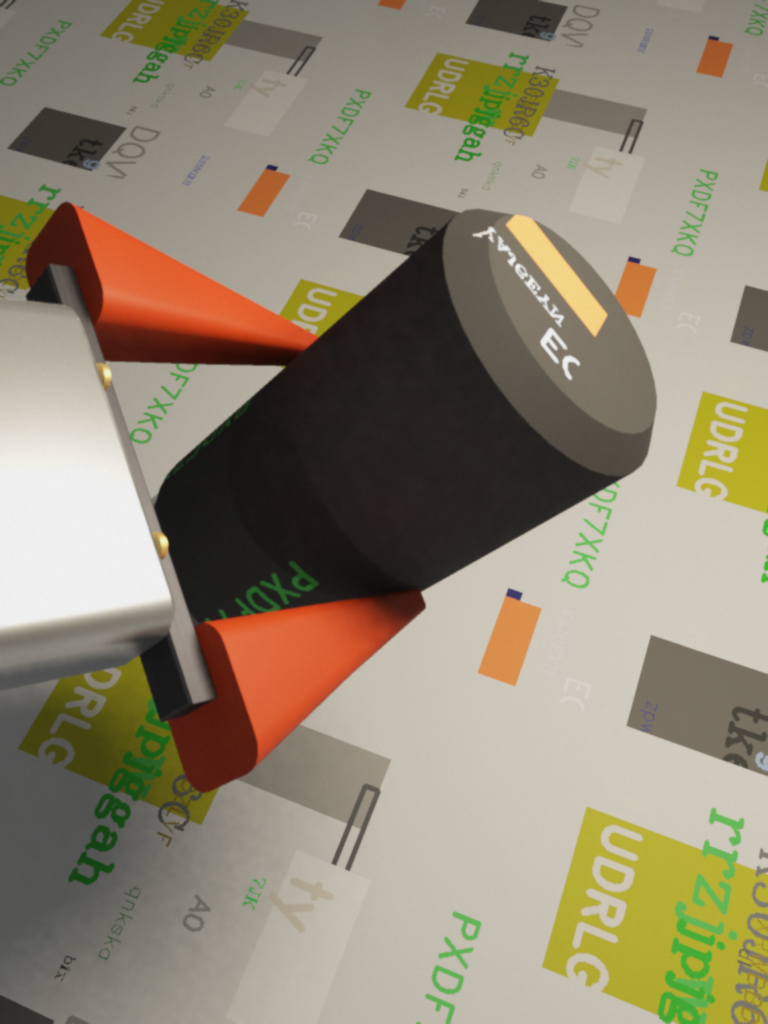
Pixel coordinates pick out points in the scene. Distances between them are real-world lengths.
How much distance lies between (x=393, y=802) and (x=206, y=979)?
0.086m

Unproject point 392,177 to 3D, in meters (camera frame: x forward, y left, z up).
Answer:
(0.530, -0.005, 0.185)

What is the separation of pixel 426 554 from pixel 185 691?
0.062 metres

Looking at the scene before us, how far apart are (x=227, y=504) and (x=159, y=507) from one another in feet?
0.099

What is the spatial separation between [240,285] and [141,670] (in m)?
0.211

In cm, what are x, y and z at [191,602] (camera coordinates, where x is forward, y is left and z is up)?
(23.1, 4.6, -2.2)

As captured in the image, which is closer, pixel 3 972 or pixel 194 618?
pixel 194 618

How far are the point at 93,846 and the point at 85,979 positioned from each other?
1.71 inches

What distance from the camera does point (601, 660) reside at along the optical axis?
0.378 metres

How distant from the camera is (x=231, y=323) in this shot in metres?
0.208

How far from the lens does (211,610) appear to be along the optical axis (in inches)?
9.01

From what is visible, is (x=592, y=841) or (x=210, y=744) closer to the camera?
(x=210, y=744)

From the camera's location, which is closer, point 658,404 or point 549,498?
point 549,498

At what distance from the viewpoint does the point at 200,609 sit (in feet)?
0.756

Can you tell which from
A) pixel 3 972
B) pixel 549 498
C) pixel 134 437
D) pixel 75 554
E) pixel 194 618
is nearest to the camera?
pixel 75 554

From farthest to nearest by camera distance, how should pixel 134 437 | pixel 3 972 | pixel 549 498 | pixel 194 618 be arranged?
pixel 134 437 → pixel 3 972 → pixel 194 618 → pixel 549 498

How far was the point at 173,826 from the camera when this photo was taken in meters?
0.347

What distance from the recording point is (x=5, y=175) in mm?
536

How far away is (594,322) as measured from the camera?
19.5cm

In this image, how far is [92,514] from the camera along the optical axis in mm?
156

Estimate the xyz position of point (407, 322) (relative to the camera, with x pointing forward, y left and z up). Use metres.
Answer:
(0.179, -0.004, 0.036)

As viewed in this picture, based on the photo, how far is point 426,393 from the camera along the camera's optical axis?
17.7 centimetres

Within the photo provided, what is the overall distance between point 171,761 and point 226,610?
6.14 inches
